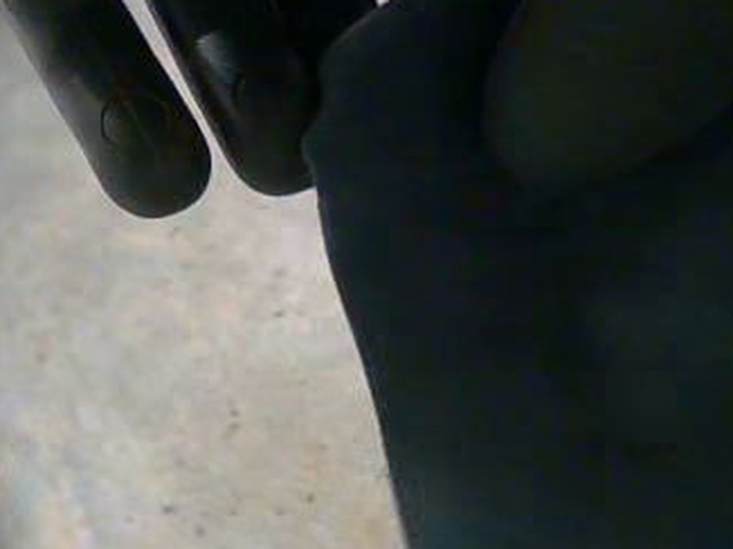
From the viewpoint of this shot, is the point at (x=318, y=514) under 100 centimeters away? yep
Determine whether the point at (x=16, y=217) is positioned at a distance of less than 140 centimeters from the camera. yep
Tell me the distance between the point at (x=318, y=514) and the point at (x=16, y=217). (Unit: centimetres) about 48.4 centimeters
Could you estimate how far the point at (x=255, y=383) is from the camera in centimetres? about 68.9 centimeters
Give an estimate of the distance between the point at (x=115, y=453) and the point at (x=255, y=383). (Unit: centimetres) about 13.5 centimeters
Give me the range from the camera to the point at (x=120, y=482). (Unit: centimetres) about 71.3 centimeters
What is the Euclidean distance between the point at (x=336, y=464) and the point at (x=120, y=482) in centimetres? about 19.3 centimeters
How much distance separates the camera from the point at (x=115, y=453) in centimetres? about 72.7 centimeters
